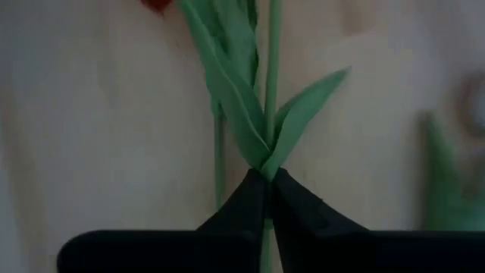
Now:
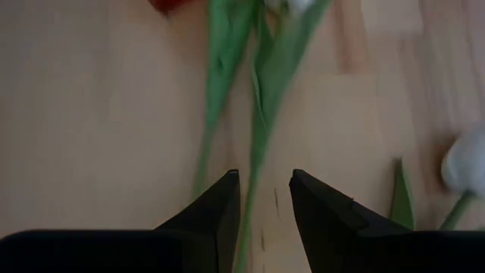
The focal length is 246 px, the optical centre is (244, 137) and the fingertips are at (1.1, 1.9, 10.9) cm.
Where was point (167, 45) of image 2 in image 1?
[167, 44]
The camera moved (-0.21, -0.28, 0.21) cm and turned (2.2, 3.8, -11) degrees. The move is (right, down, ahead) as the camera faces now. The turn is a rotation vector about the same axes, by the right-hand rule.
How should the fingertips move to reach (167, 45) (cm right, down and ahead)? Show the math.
In image 1: (167, 44)
Lens distortion: small
With the camera's turn undone = (167, 44) rotated by (-2.2, -3.8, 11) degrees = (169, 38)
Parallax in y = 38 - 45 = -7 px, too small to triangulate
Depth by eye ~ 14.6 cm
Right of the camera = (x - centre x) * depth / focal length = (167 - 244) * 14.6 / 246 = -4.6 cm
Down from the camera = (y - centre y) * depth / focal length = (45 - 137) * 14.6 / 246 = -5.5 cm
Offset = (right, down, depth) - fingertips = (-4.6, -5.5, 14.6) - (1.1, 1.9, 10.9) = (-5.7, -7.4, 3.7) cm
Would the fingertips close on that exact spot? no
